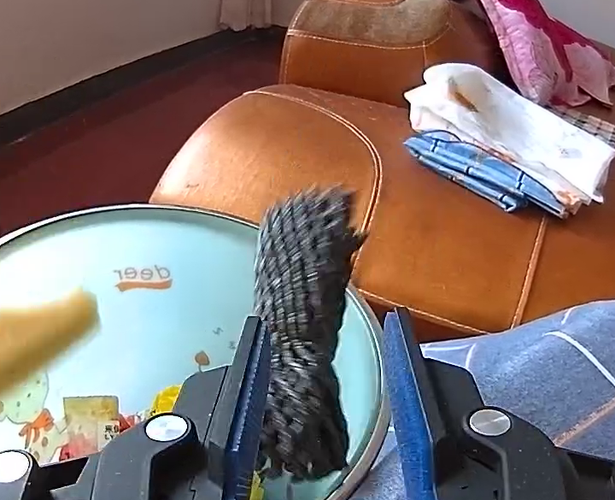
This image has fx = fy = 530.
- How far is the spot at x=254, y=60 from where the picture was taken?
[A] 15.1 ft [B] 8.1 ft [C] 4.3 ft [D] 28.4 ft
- B
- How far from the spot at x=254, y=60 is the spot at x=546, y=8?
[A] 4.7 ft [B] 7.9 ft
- A
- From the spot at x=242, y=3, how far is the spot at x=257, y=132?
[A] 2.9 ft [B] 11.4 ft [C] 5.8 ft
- C
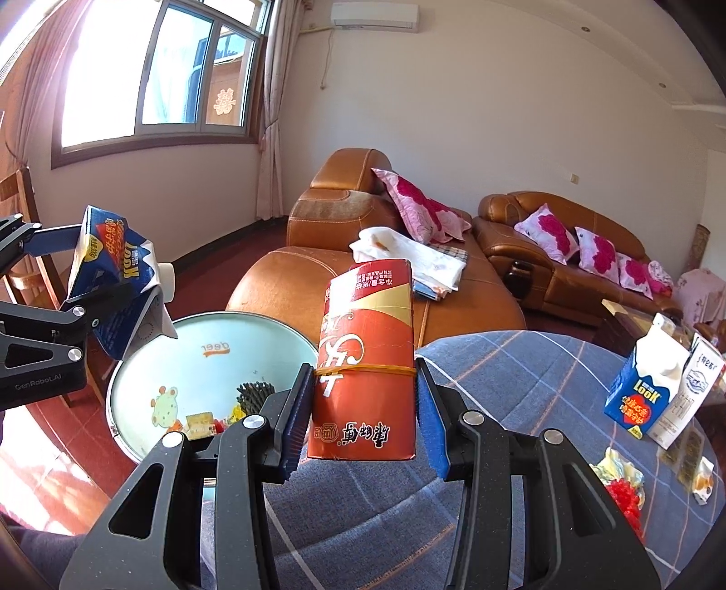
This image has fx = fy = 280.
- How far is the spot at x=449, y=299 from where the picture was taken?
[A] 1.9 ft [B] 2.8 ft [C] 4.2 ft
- B
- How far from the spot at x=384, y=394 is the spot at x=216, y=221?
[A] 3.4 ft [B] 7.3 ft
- B
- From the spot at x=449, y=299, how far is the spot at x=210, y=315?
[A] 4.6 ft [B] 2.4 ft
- B
